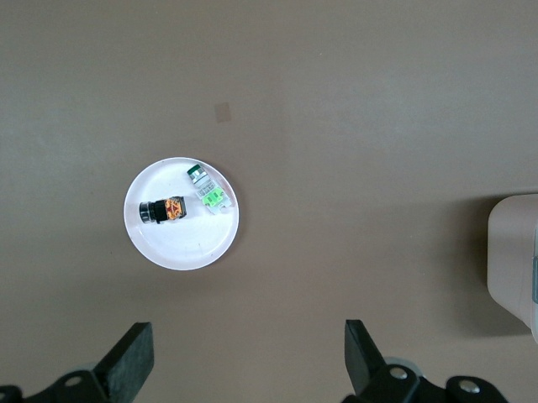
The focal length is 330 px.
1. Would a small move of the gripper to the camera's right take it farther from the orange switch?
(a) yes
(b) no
(a)
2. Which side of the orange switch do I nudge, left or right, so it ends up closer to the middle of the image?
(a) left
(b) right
(a)
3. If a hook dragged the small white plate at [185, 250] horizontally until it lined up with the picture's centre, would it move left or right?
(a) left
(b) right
(b)
